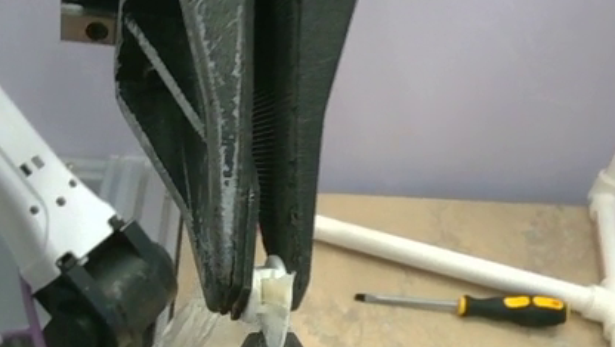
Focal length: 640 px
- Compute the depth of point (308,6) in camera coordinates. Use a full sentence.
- Point (308,6) has a depth from the camera of 13.7 cm.
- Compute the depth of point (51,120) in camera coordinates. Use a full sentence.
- Point (51,120) has a depth from the camera of 71.1 cm.
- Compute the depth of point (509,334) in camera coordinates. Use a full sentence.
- Point (509,334) has a depth from the camera of 60.6 cm.
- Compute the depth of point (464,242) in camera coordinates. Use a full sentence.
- Point (464,242) has a depth from the camera of 70.5 cm.
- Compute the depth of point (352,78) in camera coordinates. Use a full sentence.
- Point (352,78) has a depth from the camera of 69.9 cm.
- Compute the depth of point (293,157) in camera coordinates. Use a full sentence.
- Point (293,157) has a depth from the camera of 13.6 cm.
